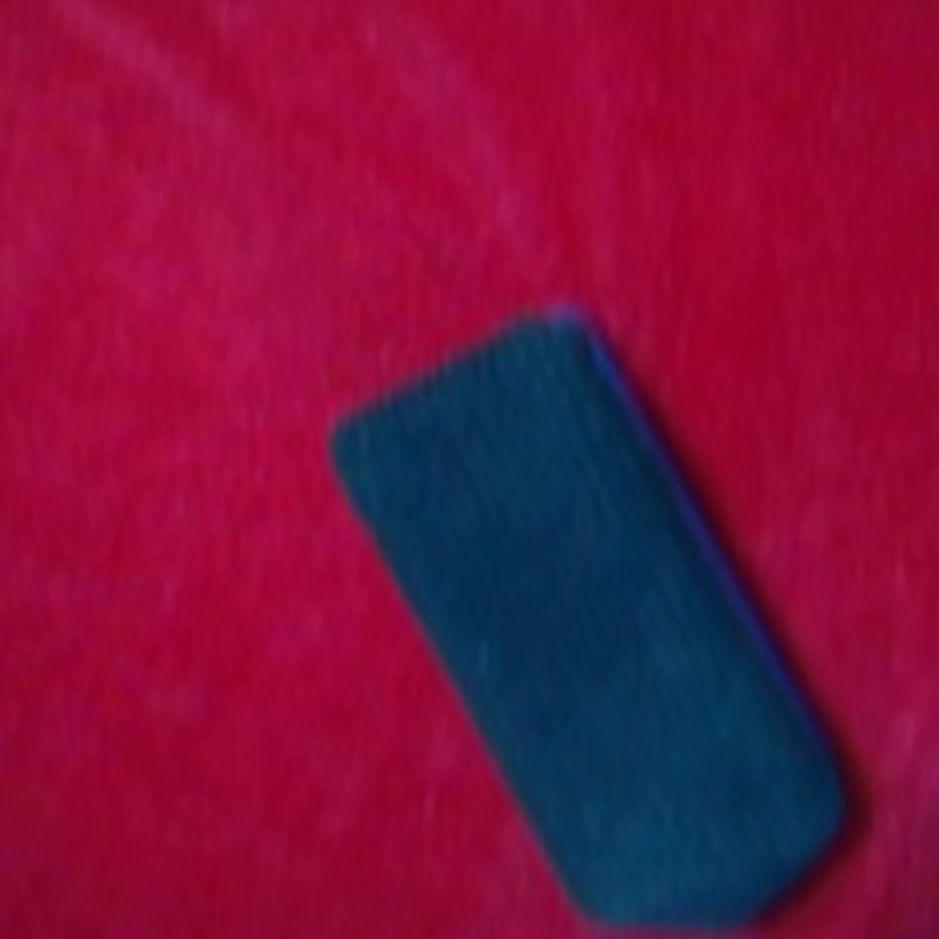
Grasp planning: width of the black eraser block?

5.5 cm.

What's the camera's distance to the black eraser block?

31.8 cm.

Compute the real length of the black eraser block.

11.7 cm.

